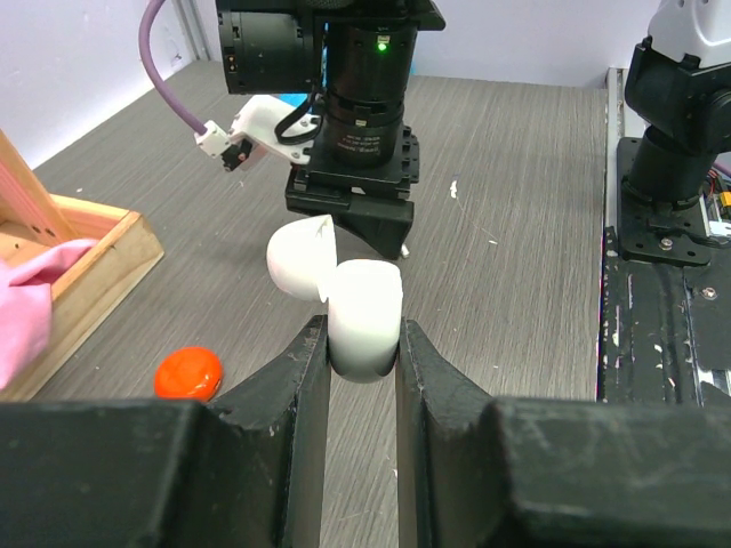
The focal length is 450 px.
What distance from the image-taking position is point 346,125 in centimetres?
30.2

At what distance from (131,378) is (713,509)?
38.9 cm

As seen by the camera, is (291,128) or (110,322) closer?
(291,128)

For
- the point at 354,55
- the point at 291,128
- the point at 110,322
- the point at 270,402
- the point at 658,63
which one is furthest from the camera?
the point at 110,322

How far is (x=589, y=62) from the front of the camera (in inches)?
25.86

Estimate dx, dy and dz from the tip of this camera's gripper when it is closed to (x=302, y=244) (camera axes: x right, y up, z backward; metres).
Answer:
(-0.015, 0.026, 0.026)

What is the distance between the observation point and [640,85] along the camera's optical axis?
374mm

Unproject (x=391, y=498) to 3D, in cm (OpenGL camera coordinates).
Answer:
(1.5, -13.6, -27.5)

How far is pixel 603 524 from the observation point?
0.029m

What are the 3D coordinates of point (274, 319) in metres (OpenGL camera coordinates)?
(-0.078, -0.036, -0.382)

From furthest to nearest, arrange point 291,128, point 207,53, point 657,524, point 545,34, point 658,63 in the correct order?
1. point 207,53
2. point 545,34
3. point 658,63
4. point 291,128
5. point 657,524

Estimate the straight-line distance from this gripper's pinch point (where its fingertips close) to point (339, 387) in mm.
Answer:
194

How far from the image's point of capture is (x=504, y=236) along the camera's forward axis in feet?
1.409

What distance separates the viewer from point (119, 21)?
700 millimetres

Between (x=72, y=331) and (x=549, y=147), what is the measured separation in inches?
20.79

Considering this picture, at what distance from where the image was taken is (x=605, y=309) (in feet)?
1.180

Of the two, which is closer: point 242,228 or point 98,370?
point 98,370

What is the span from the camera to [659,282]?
37.3 cm

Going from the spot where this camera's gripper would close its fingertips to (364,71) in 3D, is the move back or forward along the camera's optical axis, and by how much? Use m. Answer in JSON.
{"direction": "forward", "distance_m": 0.121}

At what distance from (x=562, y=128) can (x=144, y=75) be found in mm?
676

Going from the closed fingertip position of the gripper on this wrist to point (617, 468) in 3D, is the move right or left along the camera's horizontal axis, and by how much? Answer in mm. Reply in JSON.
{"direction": "right", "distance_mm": 20}

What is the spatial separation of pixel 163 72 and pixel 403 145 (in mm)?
633

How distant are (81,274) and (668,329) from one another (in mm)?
470

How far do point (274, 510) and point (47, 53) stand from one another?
771 mm

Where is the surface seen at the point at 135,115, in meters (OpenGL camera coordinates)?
(-0.355, 0.247, -0.682)

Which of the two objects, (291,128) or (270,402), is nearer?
(270,402)

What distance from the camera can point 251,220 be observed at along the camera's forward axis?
1.568 feet
